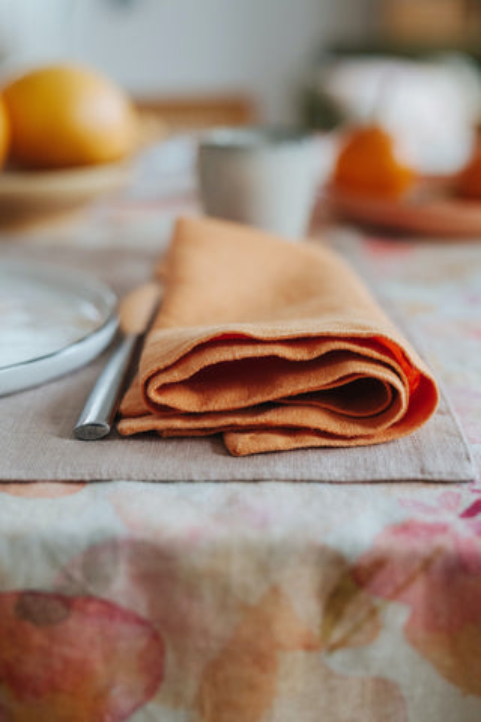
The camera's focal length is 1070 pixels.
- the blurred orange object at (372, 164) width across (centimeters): 5.3
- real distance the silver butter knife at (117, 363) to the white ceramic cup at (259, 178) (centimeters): 21.6
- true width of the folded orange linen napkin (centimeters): 11.3
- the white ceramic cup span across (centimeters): 7.4
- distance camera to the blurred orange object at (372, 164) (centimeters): 72.3
